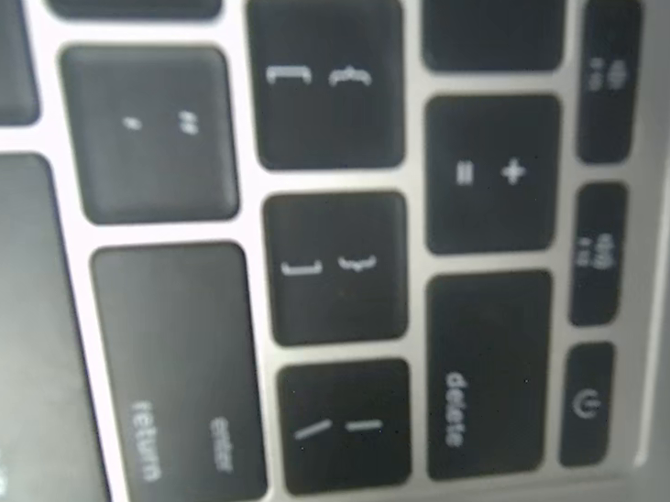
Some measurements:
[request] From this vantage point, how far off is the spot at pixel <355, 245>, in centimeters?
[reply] 7.0 cm.
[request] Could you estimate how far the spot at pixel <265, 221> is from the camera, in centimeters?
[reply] 6.9 cm.
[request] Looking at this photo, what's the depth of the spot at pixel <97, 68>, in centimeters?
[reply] 6.6 cm.
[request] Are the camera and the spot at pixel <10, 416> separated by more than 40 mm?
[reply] Yes.
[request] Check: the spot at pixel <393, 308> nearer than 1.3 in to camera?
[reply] No.
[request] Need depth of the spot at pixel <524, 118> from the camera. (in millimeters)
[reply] 69 mm.
